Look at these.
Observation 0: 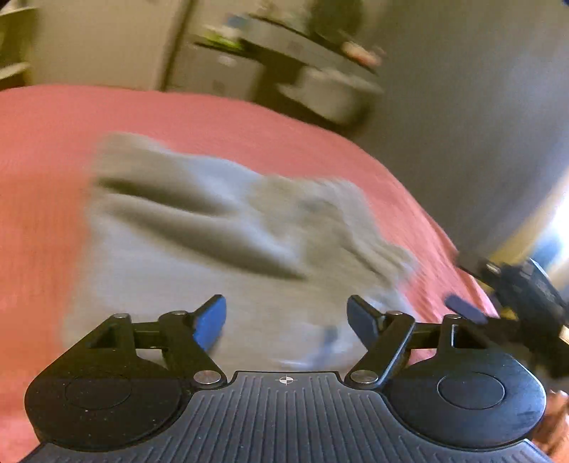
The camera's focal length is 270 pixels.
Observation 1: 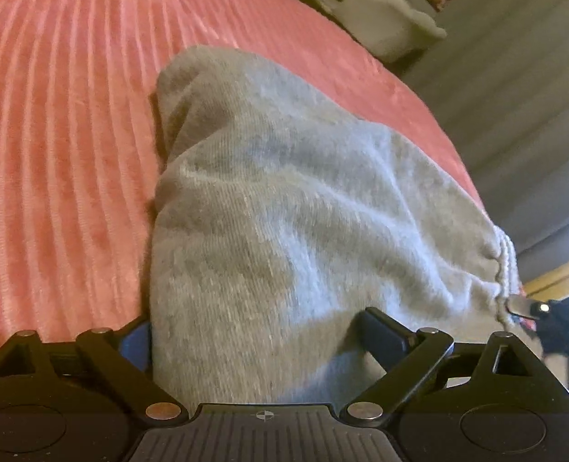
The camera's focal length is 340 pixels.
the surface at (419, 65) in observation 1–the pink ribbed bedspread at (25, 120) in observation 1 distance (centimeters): 184
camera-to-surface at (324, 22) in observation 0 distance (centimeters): 147
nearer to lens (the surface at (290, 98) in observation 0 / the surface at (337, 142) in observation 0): surface at (337, 142) in observation 0
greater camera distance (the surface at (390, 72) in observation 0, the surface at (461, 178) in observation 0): surface at (390, 72) in observation 0
